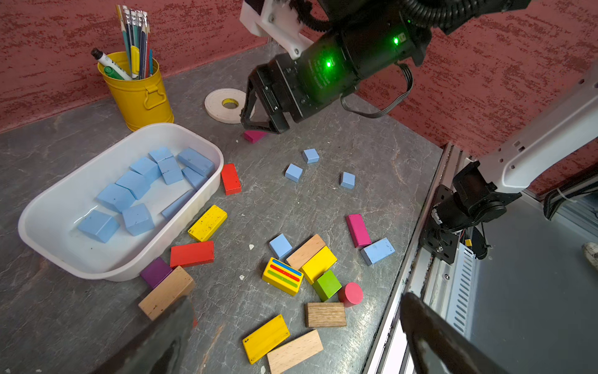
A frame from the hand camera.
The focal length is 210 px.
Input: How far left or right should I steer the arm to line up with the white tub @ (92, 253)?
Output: Left: 29.7 cm.
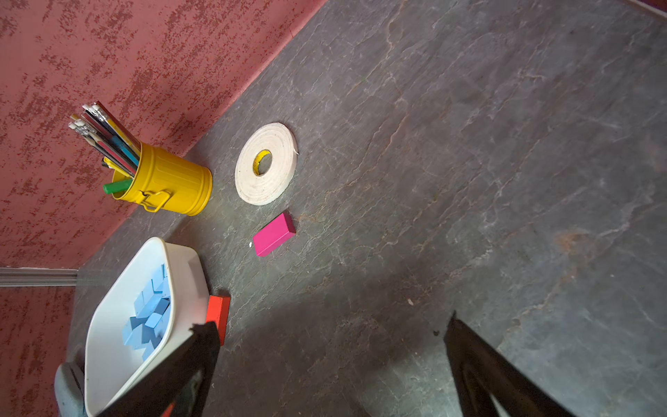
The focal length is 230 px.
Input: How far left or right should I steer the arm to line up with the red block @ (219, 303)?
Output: Left: 15.8 cm.
